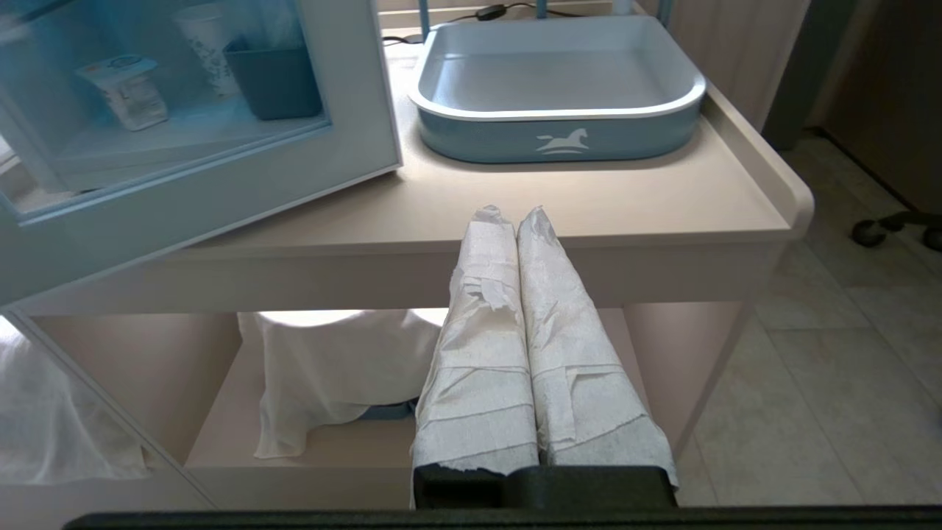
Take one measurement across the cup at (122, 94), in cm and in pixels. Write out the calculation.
Real size ≈ 7.5 cm
Endpoints: (114, 57), (130, 130)
Size in pixels = √((130 − 114)² + (130 − 57)²) = 75 px
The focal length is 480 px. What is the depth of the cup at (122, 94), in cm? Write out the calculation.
Distance from the camera = focal length × real size ÷ size in pixels = 480 × 7.5 ÷ 75 = 48.0 cm
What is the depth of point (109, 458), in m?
0.799
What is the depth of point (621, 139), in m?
0.508
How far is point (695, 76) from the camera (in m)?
0.543
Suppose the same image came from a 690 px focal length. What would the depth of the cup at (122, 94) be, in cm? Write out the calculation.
Distance from the camera = focal length × real size ÷ size in pixels = 690 × 7.5 ÷ 75 = 69.0 cm
